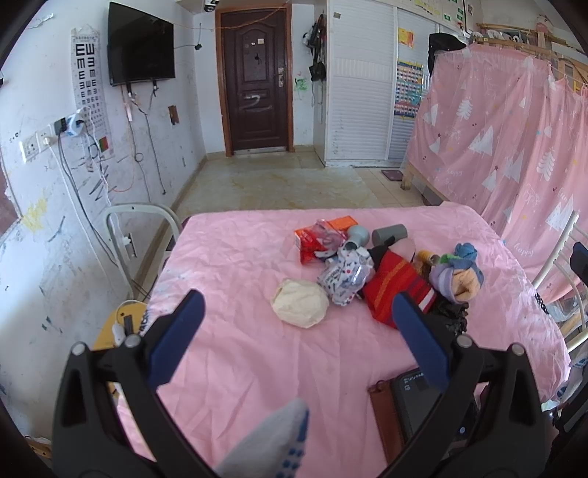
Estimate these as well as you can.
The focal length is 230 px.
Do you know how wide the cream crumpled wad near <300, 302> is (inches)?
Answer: Probably around 2.1 in.
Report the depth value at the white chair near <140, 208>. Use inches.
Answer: 17.8 in from the camera.
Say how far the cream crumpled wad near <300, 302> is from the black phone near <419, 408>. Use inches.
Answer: That's roughly 5.9 in.
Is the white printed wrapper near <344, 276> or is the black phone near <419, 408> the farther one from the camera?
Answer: The white printed wrapper lies farther out.
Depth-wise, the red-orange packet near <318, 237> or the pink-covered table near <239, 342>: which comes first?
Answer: It's the pink-covered table.
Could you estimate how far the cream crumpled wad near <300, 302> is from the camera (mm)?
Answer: It's roughly 207 mm from the lens.
